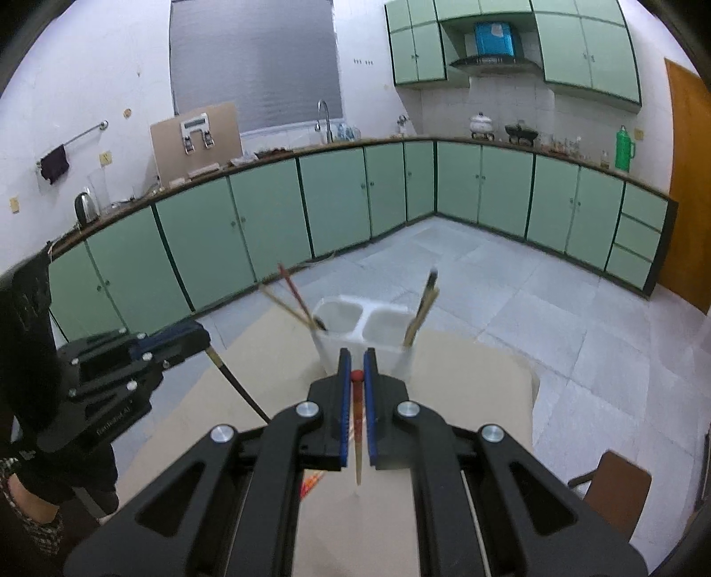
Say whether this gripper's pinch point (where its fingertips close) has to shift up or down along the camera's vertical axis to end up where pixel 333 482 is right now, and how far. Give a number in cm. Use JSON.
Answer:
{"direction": "down", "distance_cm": 21.1}

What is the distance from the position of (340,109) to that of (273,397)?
2390mm

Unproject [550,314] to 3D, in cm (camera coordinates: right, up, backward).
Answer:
(105.5, -12.5, -120.3)

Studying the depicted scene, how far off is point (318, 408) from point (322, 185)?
1732 millimetres

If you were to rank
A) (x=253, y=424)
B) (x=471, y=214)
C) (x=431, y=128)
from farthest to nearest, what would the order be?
1. (x=431, y=128)
2. (x=471, y=214)
3. (x=253, y=424)

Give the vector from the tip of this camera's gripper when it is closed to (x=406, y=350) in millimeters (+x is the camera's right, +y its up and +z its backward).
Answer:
(61, -38, -202)

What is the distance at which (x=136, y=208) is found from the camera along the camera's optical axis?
3.267ft

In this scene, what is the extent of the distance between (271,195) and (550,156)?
1.914 metres

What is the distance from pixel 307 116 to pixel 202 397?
218.3 cm

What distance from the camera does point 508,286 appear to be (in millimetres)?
1446

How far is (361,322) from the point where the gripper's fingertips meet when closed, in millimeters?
238

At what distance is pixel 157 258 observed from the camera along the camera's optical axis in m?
1.171

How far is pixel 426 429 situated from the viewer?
0.066 metres

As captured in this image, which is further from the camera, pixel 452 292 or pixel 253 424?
pixel 452 292

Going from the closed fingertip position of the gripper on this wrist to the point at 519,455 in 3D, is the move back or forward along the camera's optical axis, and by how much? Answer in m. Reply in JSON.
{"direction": "back", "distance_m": 0.077}

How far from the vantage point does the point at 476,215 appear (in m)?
2.167

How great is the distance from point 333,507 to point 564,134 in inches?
106.68

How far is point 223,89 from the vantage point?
1.376 m

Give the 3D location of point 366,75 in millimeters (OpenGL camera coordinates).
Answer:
(94, 2044, -1981)

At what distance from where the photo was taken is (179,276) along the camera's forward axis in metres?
1.297

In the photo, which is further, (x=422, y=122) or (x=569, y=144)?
(x=422, y=122)

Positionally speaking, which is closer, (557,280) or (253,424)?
(253,424)

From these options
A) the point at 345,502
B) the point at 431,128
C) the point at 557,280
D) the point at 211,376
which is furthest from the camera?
the point at 431,128

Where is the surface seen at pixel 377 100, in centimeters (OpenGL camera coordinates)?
(21.0, 185.5, -218.3)

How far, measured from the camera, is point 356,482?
0.287 meters

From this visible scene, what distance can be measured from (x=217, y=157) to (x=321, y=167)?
2.186ft

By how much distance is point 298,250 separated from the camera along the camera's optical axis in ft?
5.724
